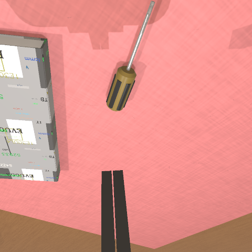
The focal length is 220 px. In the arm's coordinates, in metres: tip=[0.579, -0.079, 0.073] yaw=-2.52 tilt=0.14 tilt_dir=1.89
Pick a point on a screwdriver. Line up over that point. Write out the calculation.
Screwdriver: pixel (125, 75)
Going straight down, the gripper lands at: (112, 63)
Offset right in the picture ≈ 0.013 m
Offset up in the picture ≈ -0.002 m
Picture right, in the arm's axes = (cos(yaw), sin(yaw)) = (cos(-2.52), sin(-2.52)) = (-0.813, -0.582)
Picture up, in the arm's axes = (-sin(yaw), cos(yaw)) = (0.582, -0.813)
Move = offset right * picture right + offset up * picture up = 0.013 * (-0.813, -0.582) + (-0.002) * (0.582, -0.813) = (-0.012, -0.006) m
Goal = tip + move = (0.579, -0.079) + (-0.012, -0.006) = (0.567, -0.085) m
Distance to move = sqrt((-0.012)^2 + (-0.006)^2) = 0.013 m
Lined up before moving (within 0.02 m)? 0.013 < 0.02, so yes
